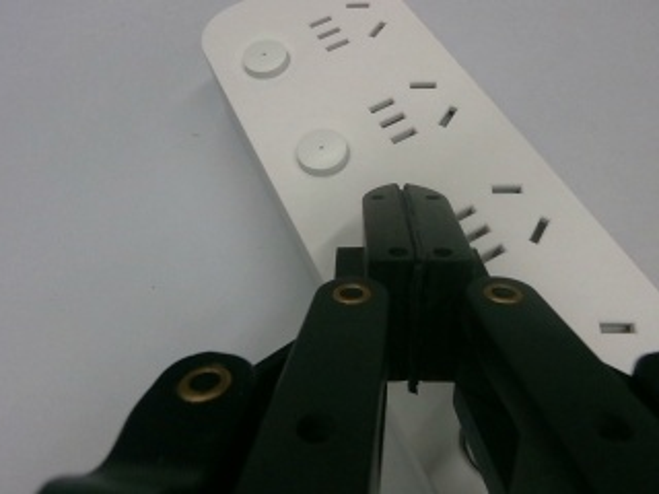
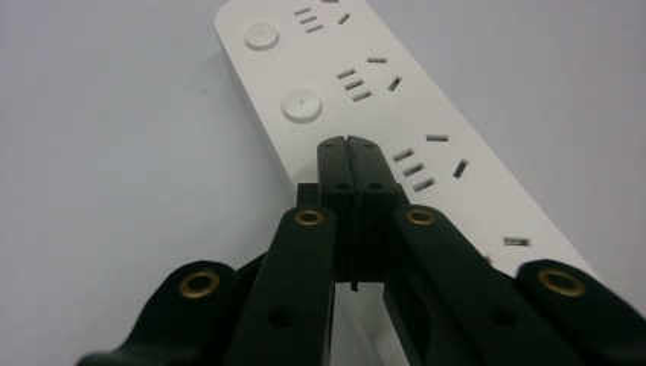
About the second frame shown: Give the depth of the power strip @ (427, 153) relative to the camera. The power strip @ (427, 153) sits 115 millimeters from the camera.
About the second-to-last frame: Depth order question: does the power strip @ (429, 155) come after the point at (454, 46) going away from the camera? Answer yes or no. No
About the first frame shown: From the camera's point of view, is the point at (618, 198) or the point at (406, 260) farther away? Seen from the camera, of the point at (406, 260) and the point at (618, 198) the further one is the point at (618, 198).
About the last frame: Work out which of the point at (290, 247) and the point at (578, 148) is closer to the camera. Comparing how far the point at (290, 247) and the point at (578, 148) are from the camera, the nearer is the point at (290, 247).
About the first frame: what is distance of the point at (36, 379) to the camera From where the picture was taken, the point at (36, 379) is about 143 millimeters away.
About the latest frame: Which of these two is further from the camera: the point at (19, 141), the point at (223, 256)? Comparing how far the point at (19, 141) and the point at (223, 256) are from the camera, the farther is the point at (19, 141).
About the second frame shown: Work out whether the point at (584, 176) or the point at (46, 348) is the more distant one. Depth comparison of the point at (584, 176) and the point at (46, 348): the farther is the point at (584, 176).
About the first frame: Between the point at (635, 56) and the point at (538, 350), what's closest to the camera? Between the point at (538, 350) and the point at (635, 56), the nearer to the camera turns out to be the point at (538, 350).
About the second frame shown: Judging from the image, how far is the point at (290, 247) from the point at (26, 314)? The distance of the point at (290, 247) from the point at (26, 314) is about 129 millimeters.
